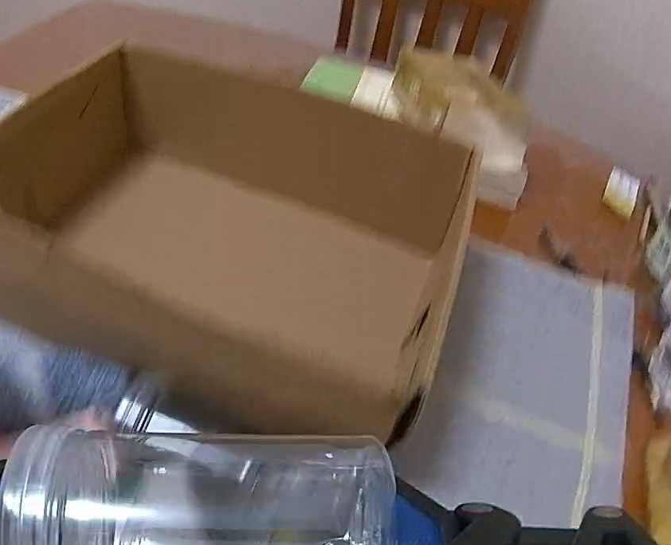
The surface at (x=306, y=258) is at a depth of 44 cm.
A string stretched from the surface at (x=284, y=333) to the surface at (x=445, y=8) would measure 100 cm.
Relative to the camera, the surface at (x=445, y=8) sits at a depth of 115 cm.
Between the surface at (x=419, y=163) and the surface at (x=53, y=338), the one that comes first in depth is the surface at (x=53, y=338).
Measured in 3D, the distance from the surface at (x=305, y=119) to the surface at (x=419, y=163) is 9 cm.
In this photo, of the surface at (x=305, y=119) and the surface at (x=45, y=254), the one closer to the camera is the surface at (x=45, y=254).
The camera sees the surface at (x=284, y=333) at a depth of 39 cm.
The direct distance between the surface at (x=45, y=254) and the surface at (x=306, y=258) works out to 22 cm.
